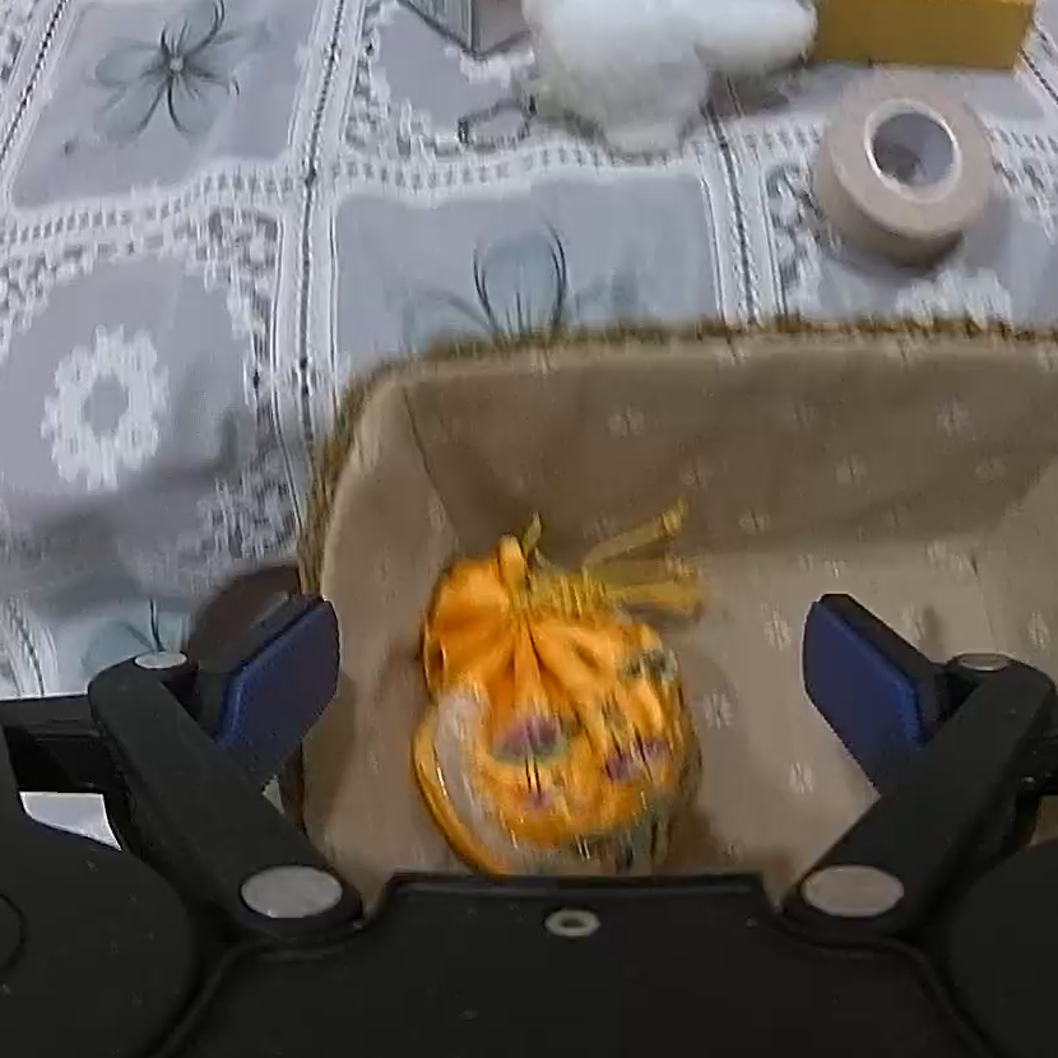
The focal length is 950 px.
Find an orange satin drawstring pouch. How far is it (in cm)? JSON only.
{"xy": [556, 759], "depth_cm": 20.3}
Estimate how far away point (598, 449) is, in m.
0.238
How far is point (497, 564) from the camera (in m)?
0.242
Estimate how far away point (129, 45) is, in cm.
30.2
